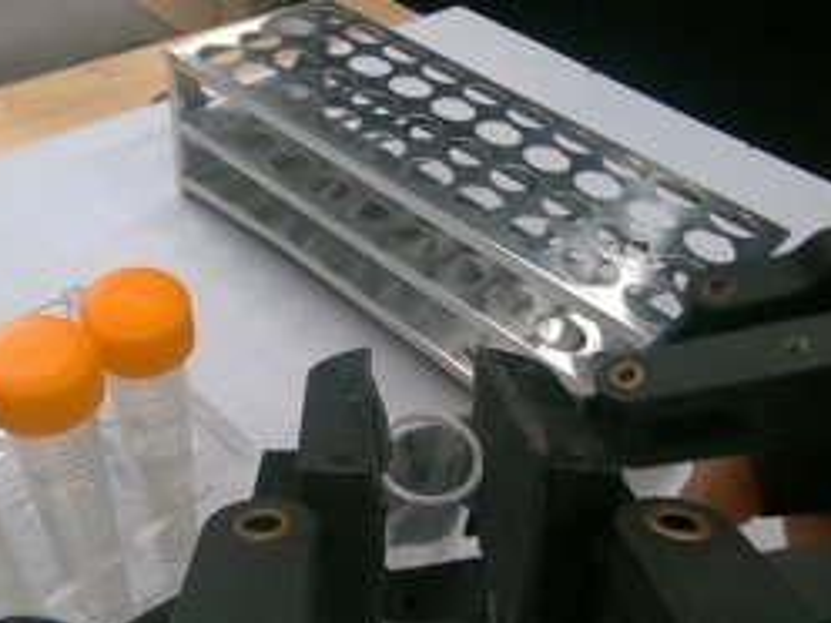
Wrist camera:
The orange-capped tube seen at [35, 360] has a depth from the camera of 4.9 inches.
To grasp the orange cap seen at [139, 319], the gripper must open about 0.7 inches.
Looking through the camera, the orange cap seen at [139, 319] is about 5.3 inches away.
